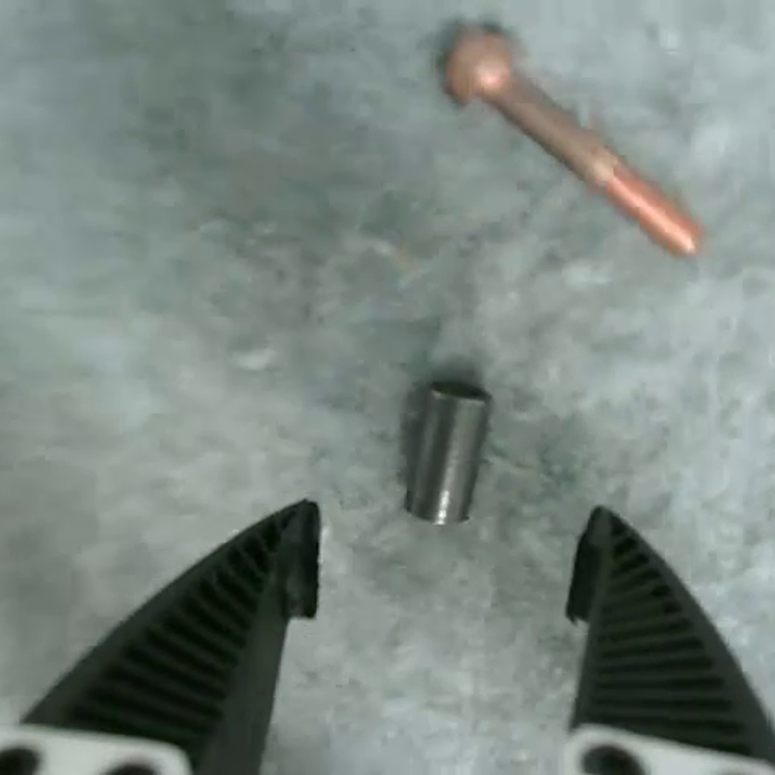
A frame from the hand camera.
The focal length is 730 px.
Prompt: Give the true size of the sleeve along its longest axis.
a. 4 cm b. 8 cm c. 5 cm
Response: a

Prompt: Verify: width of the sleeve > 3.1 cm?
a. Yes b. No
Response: b

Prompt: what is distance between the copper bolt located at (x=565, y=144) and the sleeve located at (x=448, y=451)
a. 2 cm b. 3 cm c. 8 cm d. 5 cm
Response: c

